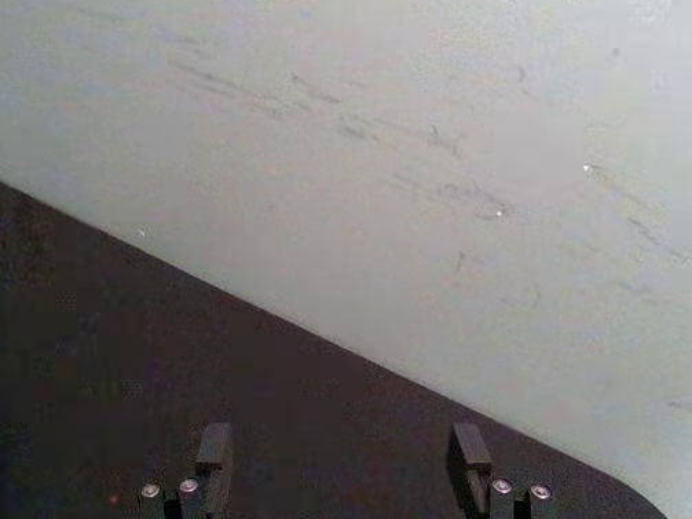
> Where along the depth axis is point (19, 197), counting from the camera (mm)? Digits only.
453
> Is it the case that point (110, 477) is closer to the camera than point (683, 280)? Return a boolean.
True
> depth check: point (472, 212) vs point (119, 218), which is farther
point (119, 218)
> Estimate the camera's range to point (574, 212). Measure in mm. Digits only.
381
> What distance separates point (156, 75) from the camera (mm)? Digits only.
412
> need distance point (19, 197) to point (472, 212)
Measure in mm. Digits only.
378
